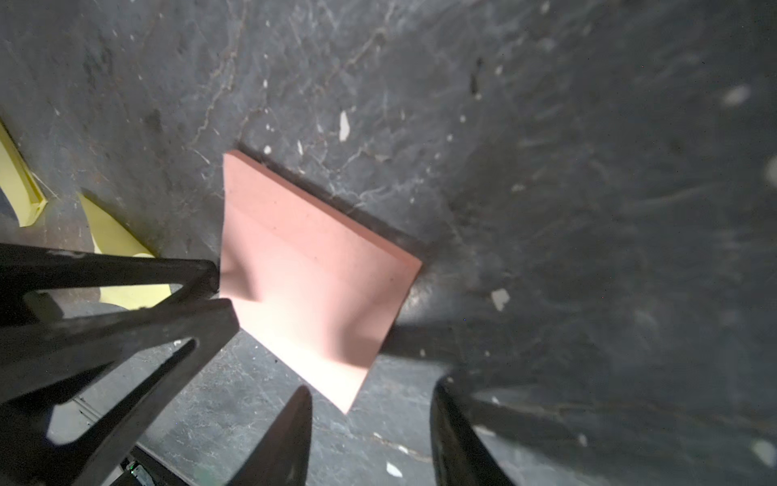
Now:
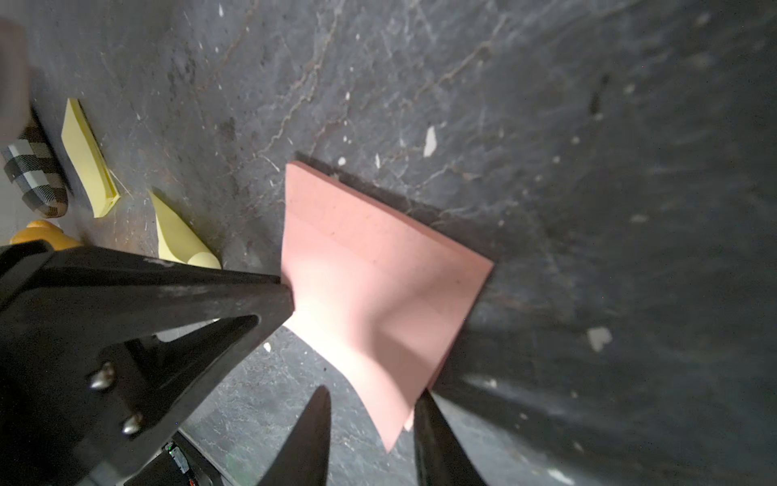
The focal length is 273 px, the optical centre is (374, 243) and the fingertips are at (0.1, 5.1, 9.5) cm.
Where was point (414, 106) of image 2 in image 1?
[326, 92]
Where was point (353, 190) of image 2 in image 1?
[281, 178]
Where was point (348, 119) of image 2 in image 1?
[268, 107]
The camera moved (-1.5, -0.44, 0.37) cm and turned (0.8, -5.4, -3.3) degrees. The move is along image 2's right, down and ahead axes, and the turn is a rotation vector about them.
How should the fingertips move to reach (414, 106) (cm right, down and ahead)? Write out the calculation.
In image 1: (326, 92)
Lens distortion: small
With the camera's turn undone = (326, 92) rotated by (-0.8, 5.4, 3.3) degrees = (361, 97)
Parallax in x = 361 - 414 = -53 px
Pixels from centre = 361 - 374 = -13 px
Depth = (focal length * move right - pixels from centre * move ahead) / parallax = (273 * (-1.5) - (-13) * 0.37) / (-53) = (-409.5 - (-4.81)) / (-53) = -404.69 / (-53) = 7.6 cm
Right of the camera: about 1.1 cm
Down from the camera: about -3.6 cm
Offset = (right, down, depth) - fingertips = (1.1, -3.6, 7.6) - (0.1, 5.1, 9.5) = (1.0, -8.7, -1.9) cm
Between the fingers? no
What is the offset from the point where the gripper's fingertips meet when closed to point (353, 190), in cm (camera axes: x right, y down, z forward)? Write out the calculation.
In image 1: (281, 178)
Lens distortion: small
With the camera's turn undone = (281, 178) rotated by (-0.8, 5.4, 3.3) degrees = (313, 179)
Parallax in x = 313 - 353 = -40 px
Pixels from centre = 313 - 374 = -61 px
Depth = (focal length * move right - pixels from centre * move ahead) / parallax = (273 * (-1.5) - (-61) * 0.37) / (-40) = (-409.5 - (-22.57)) / (-40) = -386.93 / (-40) = 9.7 cm
Right of the camera = (x - centre x) * depth / focal length = (353 - 374) * 9.7 / 273 = -0.7 cm
Down from the camera = (y - centre y) * depth / focal length = (190 - 243) * 9.7 / 273 = -1.9 cm
Offset = (right, down, depth) - fingertips = (-0.7, -1.9, 9.7) - (0.1, 5.1, 9.5) = (-0.8, -7.0, 0.2) cm
Between the fingers? no
